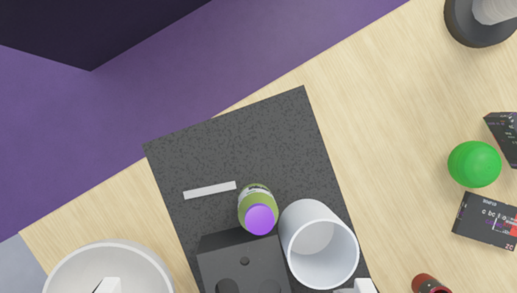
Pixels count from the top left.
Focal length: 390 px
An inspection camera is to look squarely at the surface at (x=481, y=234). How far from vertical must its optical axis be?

0°

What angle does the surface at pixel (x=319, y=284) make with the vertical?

1°

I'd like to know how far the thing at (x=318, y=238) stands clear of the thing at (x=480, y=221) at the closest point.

150 millimetres

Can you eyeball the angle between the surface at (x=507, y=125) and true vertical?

0°

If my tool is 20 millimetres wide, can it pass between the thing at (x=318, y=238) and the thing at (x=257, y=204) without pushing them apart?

no

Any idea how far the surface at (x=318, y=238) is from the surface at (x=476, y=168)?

199 millimetres

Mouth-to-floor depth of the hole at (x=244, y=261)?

6 millimetres

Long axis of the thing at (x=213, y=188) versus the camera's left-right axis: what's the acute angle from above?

12°

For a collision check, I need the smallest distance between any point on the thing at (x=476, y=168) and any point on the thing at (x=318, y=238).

147 millimetres

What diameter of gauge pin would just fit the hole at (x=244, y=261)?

10 millimetres

